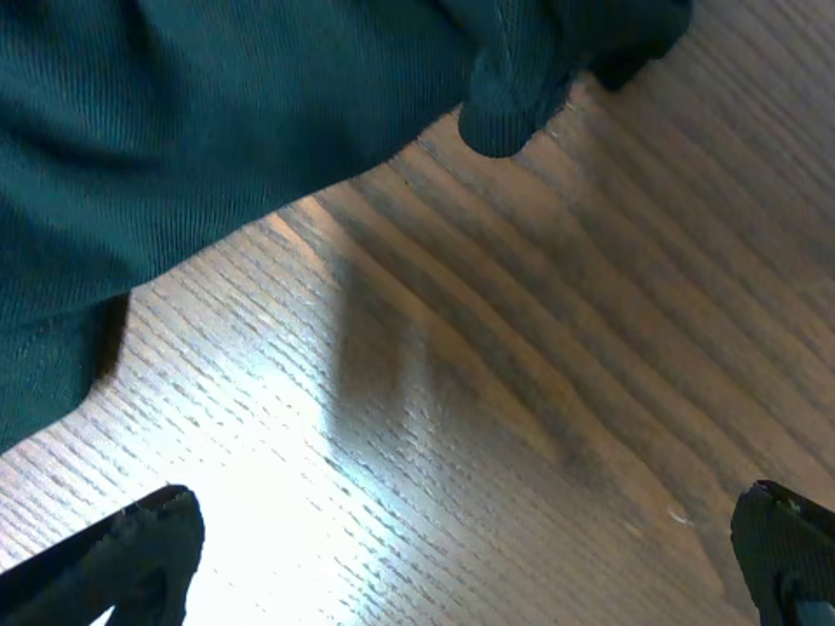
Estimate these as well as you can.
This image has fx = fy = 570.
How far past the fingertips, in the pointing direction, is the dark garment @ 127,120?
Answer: 0.058 m
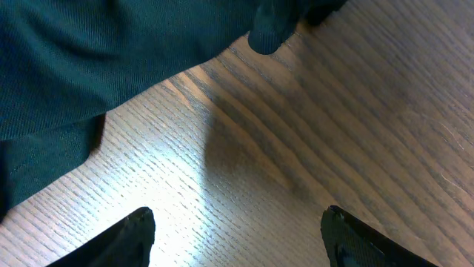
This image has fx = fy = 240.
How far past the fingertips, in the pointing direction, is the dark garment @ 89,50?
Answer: 0.055 m
